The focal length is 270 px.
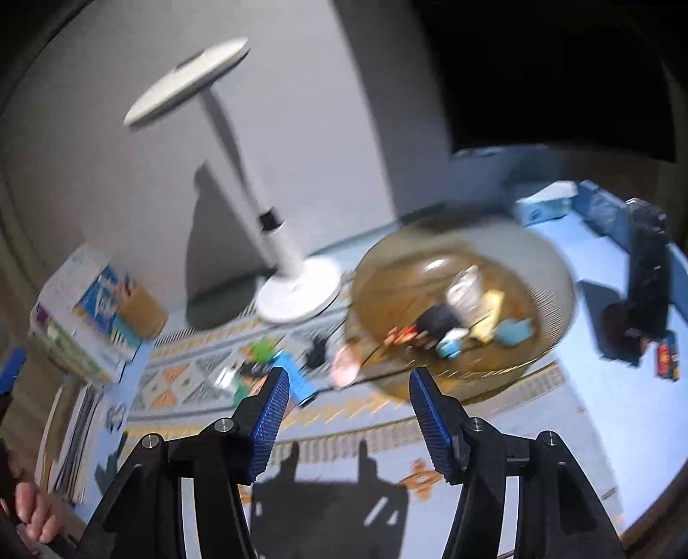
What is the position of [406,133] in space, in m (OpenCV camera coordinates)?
(0.101, -0.289, 0.374)

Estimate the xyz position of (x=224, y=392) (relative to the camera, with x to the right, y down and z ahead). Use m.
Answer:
(-0.178, 0.128, 0.344)

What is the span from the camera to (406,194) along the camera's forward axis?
452 millimetres

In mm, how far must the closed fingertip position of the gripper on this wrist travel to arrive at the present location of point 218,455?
78

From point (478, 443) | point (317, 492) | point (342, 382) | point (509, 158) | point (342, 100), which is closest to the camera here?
point (478, 443)

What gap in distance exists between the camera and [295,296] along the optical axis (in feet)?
1.396

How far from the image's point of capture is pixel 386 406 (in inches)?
10.47

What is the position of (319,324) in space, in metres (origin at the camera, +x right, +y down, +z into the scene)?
(-0.039, 0.029, 0.387)

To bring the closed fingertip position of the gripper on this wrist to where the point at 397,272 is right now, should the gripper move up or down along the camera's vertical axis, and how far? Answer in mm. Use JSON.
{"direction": "up", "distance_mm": 82}

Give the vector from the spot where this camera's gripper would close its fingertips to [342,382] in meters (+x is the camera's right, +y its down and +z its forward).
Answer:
(-0.005, 0.052, 0.164)

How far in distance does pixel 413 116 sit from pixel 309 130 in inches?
6.91

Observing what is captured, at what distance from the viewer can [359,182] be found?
17.01 inches

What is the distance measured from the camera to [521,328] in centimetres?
24.3

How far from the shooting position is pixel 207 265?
50.9 cm

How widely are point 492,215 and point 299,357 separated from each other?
451 mm

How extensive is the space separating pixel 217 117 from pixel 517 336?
470 millimetres

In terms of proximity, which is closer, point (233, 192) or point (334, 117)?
point (334, 117)

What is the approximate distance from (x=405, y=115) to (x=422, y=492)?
511 mm

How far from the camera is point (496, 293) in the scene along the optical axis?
0.308m

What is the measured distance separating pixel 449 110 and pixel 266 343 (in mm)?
419

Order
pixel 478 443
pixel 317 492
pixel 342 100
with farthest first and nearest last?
pixel 342 100, pixel 317 492, pixel 478 443

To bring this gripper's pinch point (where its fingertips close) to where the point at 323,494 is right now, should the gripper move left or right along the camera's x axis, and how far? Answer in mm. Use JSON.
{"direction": "left", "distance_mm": 24}

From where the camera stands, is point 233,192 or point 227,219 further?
point 227,219

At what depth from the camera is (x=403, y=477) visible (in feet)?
0.674

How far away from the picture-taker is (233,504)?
0.045 meters

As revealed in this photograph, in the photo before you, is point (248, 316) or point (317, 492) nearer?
point (317, 492)

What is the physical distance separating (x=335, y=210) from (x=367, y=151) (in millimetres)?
125
